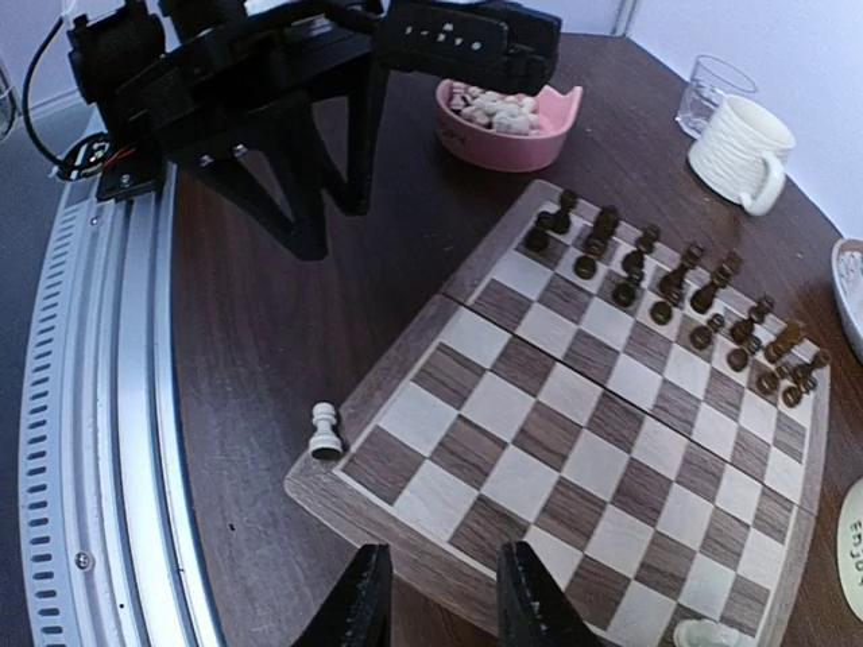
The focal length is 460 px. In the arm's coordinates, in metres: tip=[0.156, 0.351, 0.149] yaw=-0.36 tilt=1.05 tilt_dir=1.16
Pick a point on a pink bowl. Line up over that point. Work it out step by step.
Pink bowl: at (510, 154)
Spot straight below the gripper: (425, 587)
Gap right in the picture ≈ 0.068 m
Gap up in the picture ≈ 0.316 m
Picture right, in the arm's axes = (cos(yaw), sin(yaw)) = (cos(-0.36), sin(-0.36)) = (0.936, -0.352)
Picture up, in the arm's axes = (-sin(yaw), cos(yaw)) = (0.352, 0.936)
Move = gap right × picture right + gap up × picture up = 0.068 × (0.936, -0.352) + 0.316 × (0.352, 0.936) = (0.175, 0.272) m
Goal = tip + move = (0.156, 0.351) + (0.175, 0.272) = (0.331, 0.623) m
Distance to move = √(0.175² + 0.272²) = 0.323 m
Lined up to begin with (within 0.02 m)? 0.323 ≥ 0.02, so no
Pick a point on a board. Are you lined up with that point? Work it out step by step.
Board: at (556, 421)
Spot straight below the gripper: (425, 587)
Gap right in the picture ≈ 0.068 m
Gap up in the picture ≈ 0.083 m
Picture right, in the arm's axes = (cos(yaw), sin(yaw)) = (cos(-0.36), sin(-0.36)) = (0.936, -0.352)
Picture up, in the arm's axes = (-sin(yaw), cos(yaw)) = (0.352, 0.936)
Move = gap right × picture right + gap up × picture up = 0.068 × (0.936, -0.352) + 0.083 × (0.352, 0.936) = (0.093, 0.054) m
Goal = tip + move = (0.156, 0.351) + (0.093, 0.054) = (0.249, 0.405) m
Distance to move = √(0.093² + 0.054²) = 0.108 m
Lined up (within 0.02 m)? 0.108 ≥ 0.02, so no
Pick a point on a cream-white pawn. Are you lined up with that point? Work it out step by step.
Cream-white pawn: at (325, 445)
Spot straight below the gripper: (425, 587)
Gap right in the picture ≈ -0.050 m
Gap up in the picture ≈ 0.067 m
Picture right, in the arm's axes = (cos(yaw), sin(yaw)) = (cos(-0.36), sin(-0.36)) = (0.936, -0.352)
Picture up, in the arm's axes = (-sin(yaw), cos(yaw)) = (0.352, 0.936)
Move = gap right × picture right + gap up × picture up = -0.050 × (0.936, -0.352) + 0.067 × (0.352, 0.936) = (-0.023, 0.080) m
Goal = tip + move = (0.156, 0.351) + (-0.023, 0.080) = (0.133, 0.431) m
Distance to move = √((-0.023)² + 0.080²) = 0.083 m
Lined up (within 0.02 m)? 0.083 ≥ 0.02, so no
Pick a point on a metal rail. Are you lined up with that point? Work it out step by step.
Metal rail: at (115, 576)
Spot straight below the gripper: (425, 587)
Gap right in the picture ≈ -0.171 m
Gap up in the picture ≈ -0.017 m, ignoring height (the point only appears above the landing spot because of the viewpoint)
Picture right, in the arm's axes = (cos(yaw), sin(yaw)) = (cos(-0.36), sin(-0.36)) = (0.936, -0.352)
Picture up, in the arm's axes = (-sin(yaw), cos(yaw)) = (0.352, 0.936)
Move = gap right × picture right + gap up × picture up = -0.171 × (0.936, -0.352) + (-0.017) × (0.352, 0.936) = (-0.166, 0.044) m
Goal = tip + move = (0.156, 0.351) + (-0.166, 0.044) = (-0.010, 0.395) m
Distance to move = √((-0.166)² + 0.044²) = 0.172 m
Lined up (within 0.02 m)? 0.172 ≥ 0.02, so no
